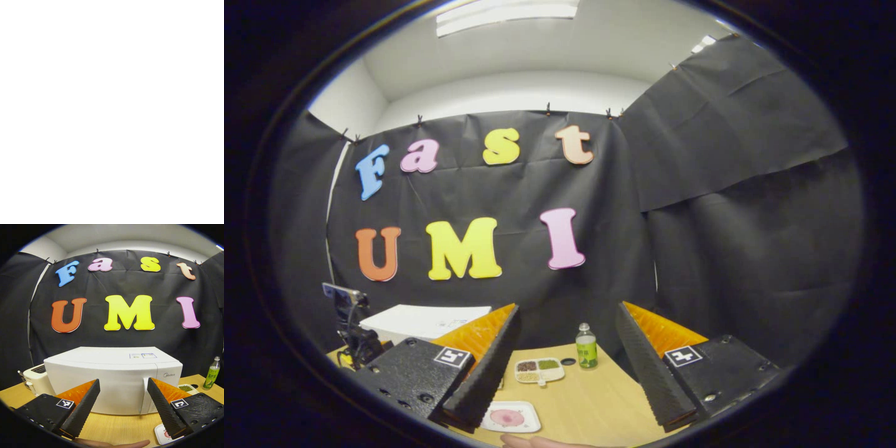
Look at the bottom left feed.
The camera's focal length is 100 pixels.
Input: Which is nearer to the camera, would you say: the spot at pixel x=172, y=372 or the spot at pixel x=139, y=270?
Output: the spot at pixel x=172, y=372
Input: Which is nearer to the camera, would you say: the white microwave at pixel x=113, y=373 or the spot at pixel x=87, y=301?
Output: the white microwave at pixel x=113, y=373
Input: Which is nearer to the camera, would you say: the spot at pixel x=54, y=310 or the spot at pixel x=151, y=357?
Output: the spot at pixel x=151, y=357
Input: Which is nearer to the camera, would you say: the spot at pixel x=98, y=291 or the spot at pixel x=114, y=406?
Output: the spot at pixel x=114, y=406
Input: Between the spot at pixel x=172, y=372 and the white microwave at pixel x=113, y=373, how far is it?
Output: roughly 0.145 meters
